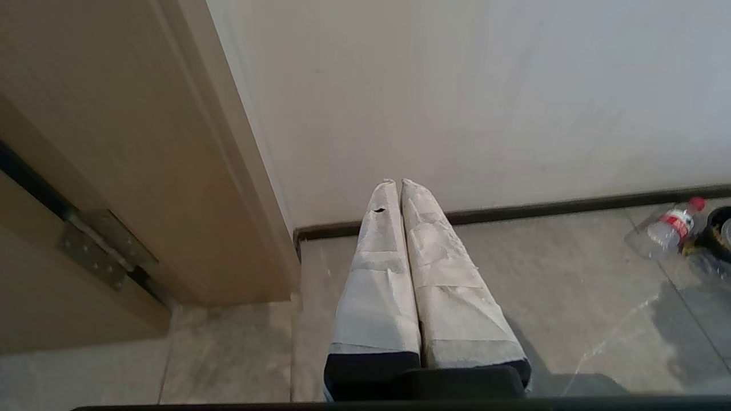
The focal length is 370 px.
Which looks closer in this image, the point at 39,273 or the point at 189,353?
the point at 39,273

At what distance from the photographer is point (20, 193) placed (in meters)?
0.460

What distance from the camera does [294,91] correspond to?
1.871 ft

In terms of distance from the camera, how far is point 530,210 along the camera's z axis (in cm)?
90.2

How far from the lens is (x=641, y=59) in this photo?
22.92 inches

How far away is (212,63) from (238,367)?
56.1 centimetres

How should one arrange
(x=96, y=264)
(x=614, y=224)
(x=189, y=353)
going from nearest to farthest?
(x=96, y=264)
(x=189, y=353)
(x=614, y=224)

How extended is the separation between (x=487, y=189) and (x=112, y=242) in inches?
28.18

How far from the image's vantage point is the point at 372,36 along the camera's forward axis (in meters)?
0.511

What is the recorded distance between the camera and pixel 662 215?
2.773 feet

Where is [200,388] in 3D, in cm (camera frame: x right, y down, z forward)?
(-30.5, 32.5, 68.6)

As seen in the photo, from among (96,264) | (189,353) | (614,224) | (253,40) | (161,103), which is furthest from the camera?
(614,224)

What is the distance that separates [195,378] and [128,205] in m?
0.374

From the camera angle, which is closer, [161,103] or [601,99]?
[161,103]

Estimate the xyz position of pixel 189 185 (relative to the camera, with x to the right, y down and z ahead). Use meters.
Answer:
(-0.230, -0.035, 0.484)

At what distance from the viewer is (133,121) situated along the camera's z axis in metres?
0.398

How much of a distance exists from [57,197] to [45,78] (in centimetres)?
21.4

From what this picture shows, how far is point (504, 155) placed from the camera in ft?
2.409

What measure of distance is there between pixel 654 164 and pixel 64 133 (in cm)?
104.3

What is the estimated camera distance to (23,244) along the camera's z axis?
18.35 inches

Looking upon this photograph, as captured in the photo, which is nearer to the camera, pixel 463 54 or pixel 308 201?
pixel 463 54

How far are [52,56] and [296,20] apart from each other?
266mm

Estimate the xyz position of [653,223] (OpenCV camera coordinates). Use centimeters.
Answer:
(68.8, 2.6, 88.6)
